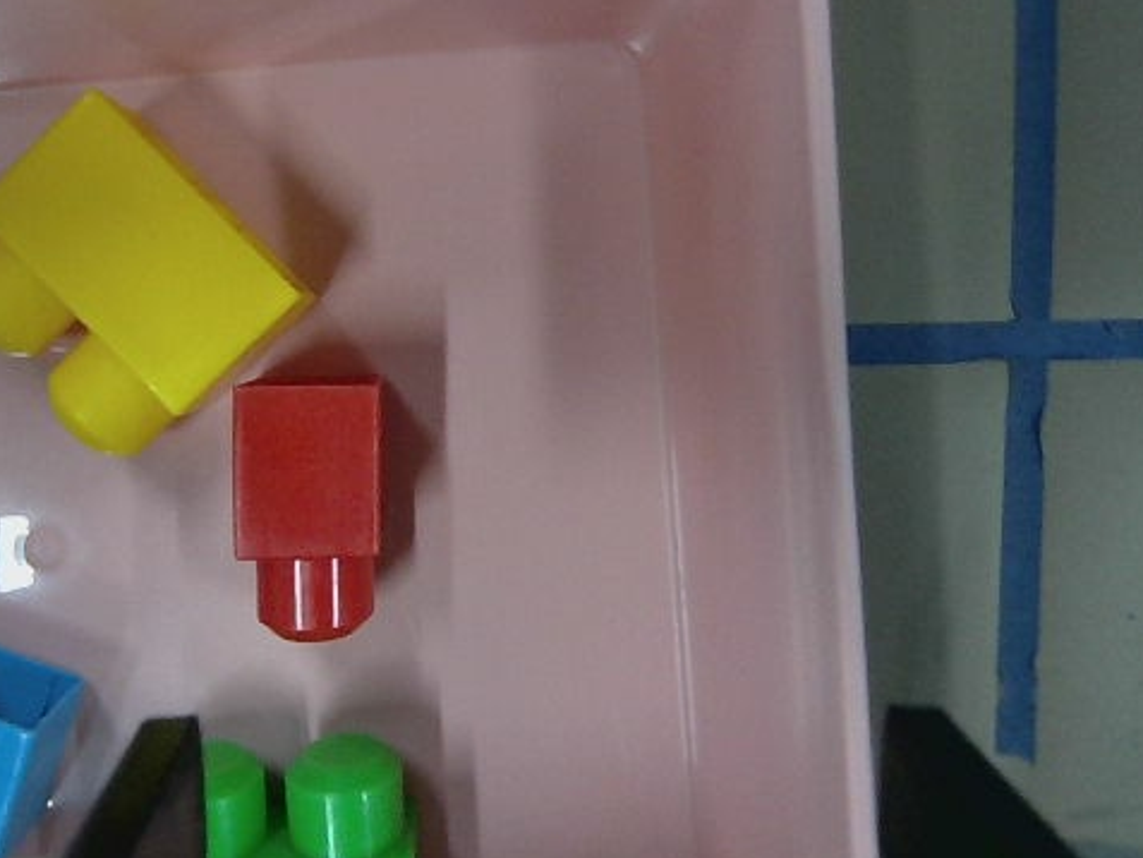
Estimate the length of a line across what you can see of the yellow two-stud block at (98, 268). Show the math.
Real size ≈ 6.4 cm
Edge pixels: (4, 174), (214, 385)
Size in pixels = √((214 − 4)² + (385 − 174)²) = 298 px
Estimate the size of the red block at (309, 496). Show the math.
Real size ≈ 5.8 cm
Edge pixels: (309, 382), (309, 641)
Size in pixels = 641 − 382 = 259 px
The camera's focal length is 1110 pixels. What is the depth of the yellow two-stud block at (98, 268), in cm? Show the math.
Distance from the camera = focal length × real size / size in pixels = 1110 × 6.4 / 298 = 23.8 cm
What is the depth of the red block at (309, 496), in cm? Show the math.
Distance from the camera = focal length × real size / size in pixels = 1110 × 5.8 / 259 = 24.9 cm
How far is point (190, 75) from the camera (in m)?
0.27
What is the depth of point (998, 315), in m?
0.27
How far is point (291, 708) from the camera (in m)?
0.27
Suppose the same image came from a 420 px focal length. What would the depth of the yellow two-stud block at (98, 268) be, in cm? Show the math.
Distance from the camera = focal length × real size / size in pixels = 420 × 6.4 / 298 = 9.0 cm
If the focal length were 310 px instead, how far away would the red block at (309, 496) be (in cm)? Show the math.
Distance from the camera = focal length × real size / size in pixels = 310 × 5.8 / 259 = 6.9 cm
